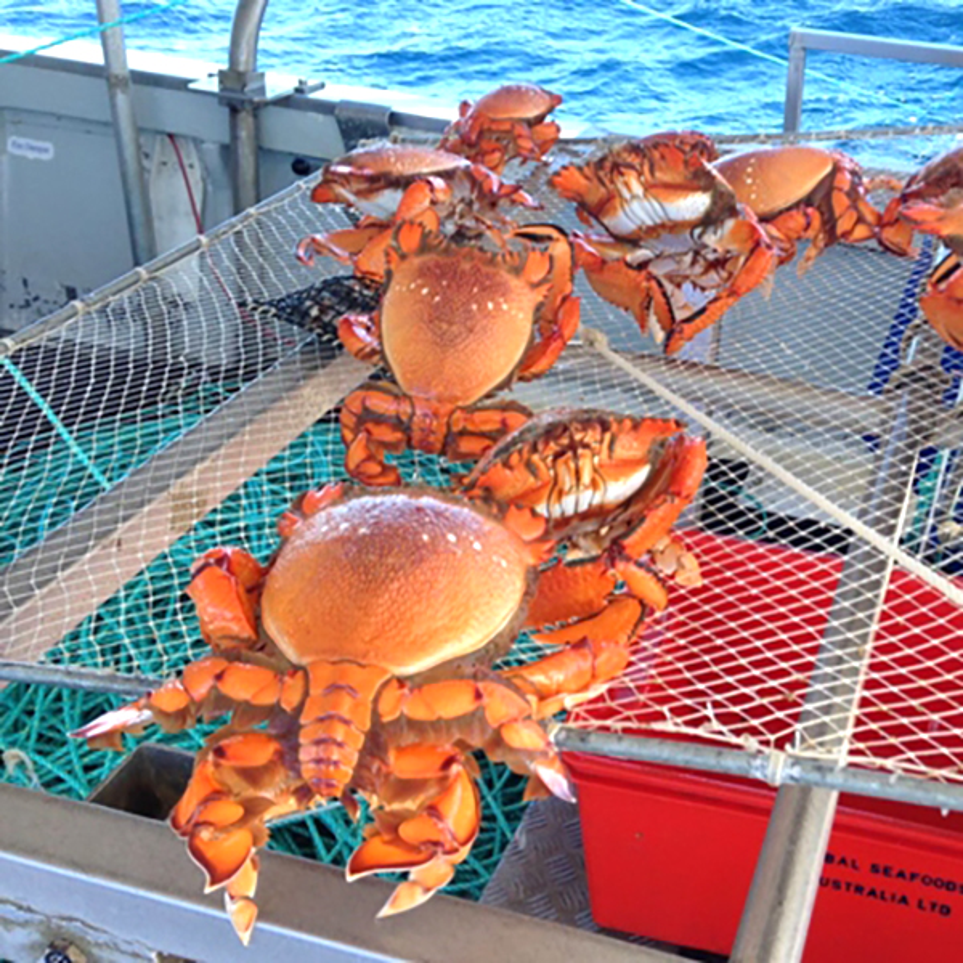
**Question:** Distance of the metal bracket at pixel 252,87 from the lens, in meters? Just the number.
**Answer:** 2.137

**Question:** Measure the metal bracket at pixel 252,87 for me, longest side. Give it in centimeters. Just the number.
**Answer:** 15.4

